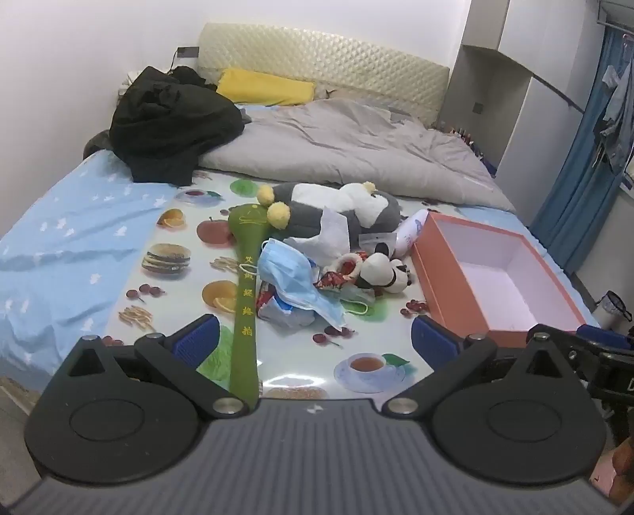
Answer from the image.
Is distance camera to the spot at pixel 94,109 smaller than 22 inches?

No.

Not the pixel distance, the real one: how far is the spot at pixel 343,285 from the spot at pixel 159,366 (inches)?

18 inches.

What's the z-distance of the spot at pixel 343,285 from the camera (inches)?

20 inches.

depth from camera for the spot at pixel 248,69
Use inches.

69 inches.

